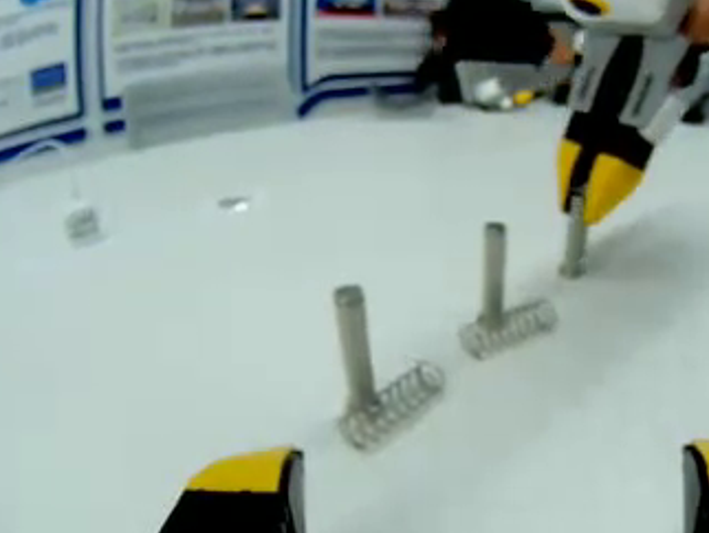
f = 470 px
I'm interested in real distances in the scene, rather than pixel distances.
Q1. Between point (439, 307) and point (307, 221), how far is it? No need to be exact.
A1. 192 millimetres

Q2. Point (307, 221) is how far from the camera? No need to be exact.
A2. 425 millimetres

Q3. distance point (397, 225) and point (692, 373)
No need to be exact.
A3. 267 millimetres

Q4. Would you say point (692, 373) sits under 400 millimetres away from the camera?
A4. yes

Q5. Distance of point (439, 307) from the lens? No need to be exact.
A5. 271 millimetres

Q6. which of point (397, 225) and point (659, 443) does the camera see from farther away
A6. point (397, 225)

Q7. How far does point (183, 153) lie from the point of view of this shot? No need to be exact.
A7. 830 millimetres

Q8. If you stretched a string from point (183, 153) straight to point (249, 318), how long would it be? No need to be exact.
A8. 659 millimetres

